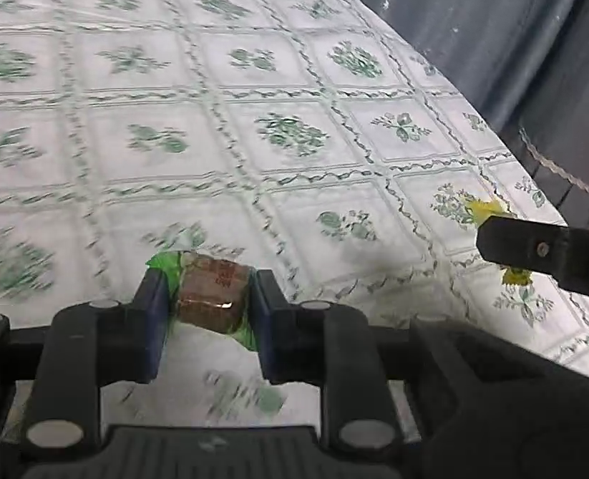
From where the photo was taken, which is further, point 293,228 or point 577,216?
point 577,216

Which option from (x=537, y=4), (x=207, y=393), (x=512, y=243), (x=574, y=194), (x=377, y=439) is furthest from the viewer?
(x=574, y=194)

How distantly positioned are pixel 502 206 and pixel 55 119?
337mm

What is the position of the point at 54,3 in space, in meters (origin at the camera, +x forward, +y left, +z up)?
(0.392, 0.203, 0.199)

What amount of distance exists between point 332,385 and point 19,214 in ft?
0.790

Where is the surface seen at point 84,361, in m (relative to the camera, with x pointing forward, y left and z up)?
(0.080, 0.033, -0.021)

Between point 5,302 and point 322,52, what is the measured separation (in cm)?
34.8

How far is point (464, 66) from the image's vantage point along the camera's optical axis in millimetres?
1330

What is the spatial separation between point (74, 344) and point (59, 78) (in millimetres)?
315

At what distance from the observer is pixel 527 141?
1339 mm

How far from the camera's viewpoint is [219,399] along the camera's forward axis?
0.783 ft

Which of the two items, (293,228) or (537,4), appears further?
(537,4)

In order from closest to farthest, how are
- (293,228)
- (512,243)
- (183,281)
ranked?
1. (183,281)
2. (512,243)
3. (293,228)

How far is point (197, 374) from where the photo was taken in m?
0.243

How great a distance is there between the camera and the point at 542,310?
13.45 inches

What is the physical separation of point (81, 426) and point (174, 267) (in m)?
0.081

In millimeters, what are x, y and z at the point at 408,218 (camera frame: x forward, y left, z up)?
(360, -78, 13)

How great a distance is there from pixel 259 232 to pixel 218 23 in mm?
235

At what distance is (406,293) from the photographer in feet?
1.040

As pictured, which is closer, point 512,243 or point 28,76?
point 512,243

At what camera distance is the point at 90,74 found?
352mm

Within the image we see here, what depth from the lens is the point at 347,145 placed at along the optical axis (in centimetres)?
39.2

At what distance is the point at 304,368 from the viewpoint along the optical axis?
10.7 cm
